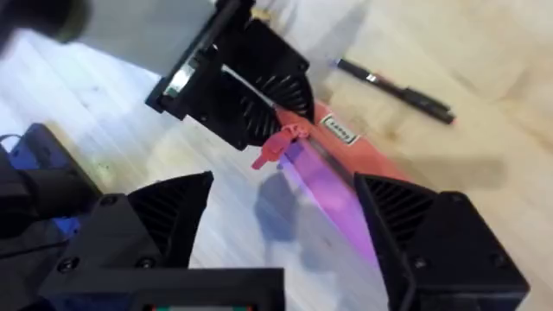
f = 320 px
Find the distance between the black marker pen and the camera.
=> The black marker pen is at a depth of 31.5 cm.
